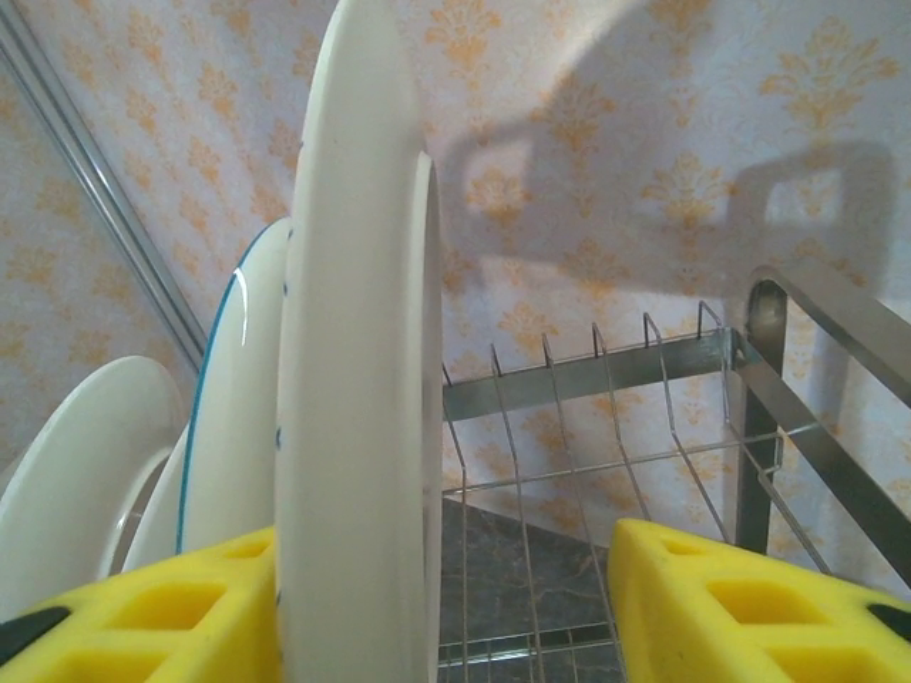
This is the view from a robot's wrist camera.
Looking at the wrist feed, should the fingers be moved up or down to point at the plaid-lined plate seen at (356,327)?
Head up to aim at the plaid-lined plate seen at (356,327).

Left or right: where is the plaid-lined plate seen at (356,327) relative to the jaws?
For the plaid-lined plate seen at (356,327), it's left.

